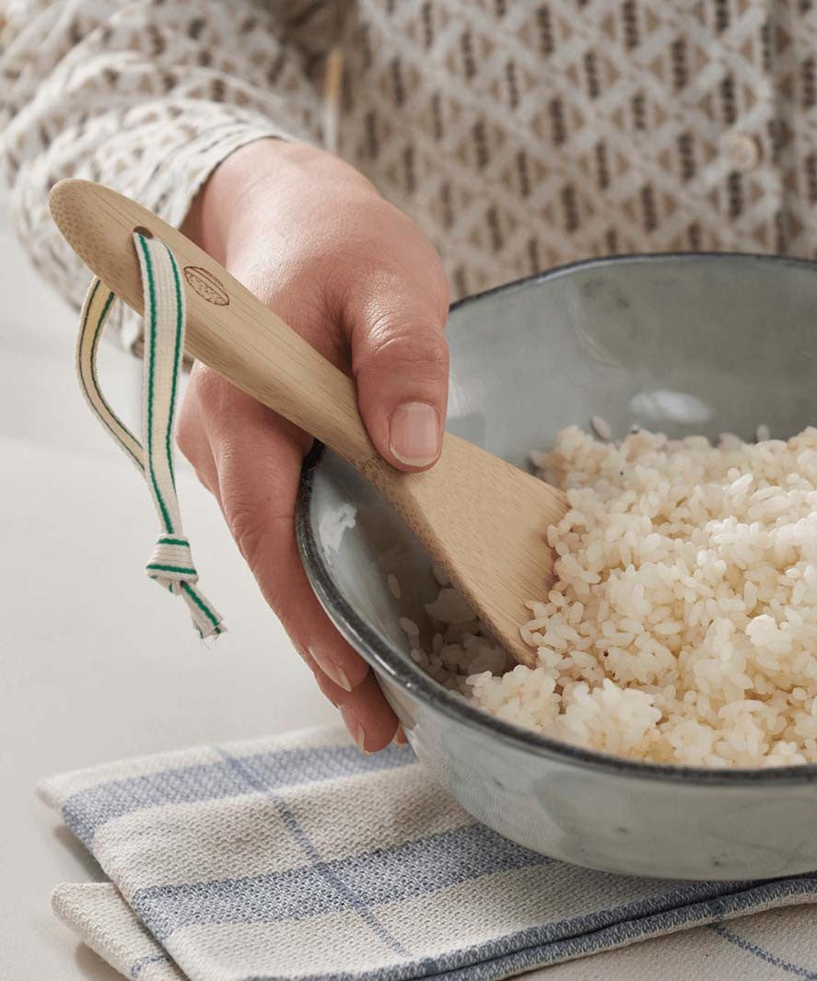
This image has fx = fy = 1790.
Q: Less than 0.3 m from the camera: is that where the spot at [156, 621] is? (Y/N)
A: N
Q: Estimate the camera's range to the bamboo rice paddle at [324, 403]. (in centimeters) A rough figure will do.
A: Somewhere near 49 cm.
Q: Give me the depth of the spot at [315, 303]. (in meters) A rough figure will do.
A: Around 0.52 m.
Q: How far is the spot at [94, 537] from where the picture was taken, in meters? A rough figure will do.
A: I'd say 0.66 m.
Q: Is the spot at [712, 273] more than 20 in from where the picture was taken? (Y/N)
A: Y
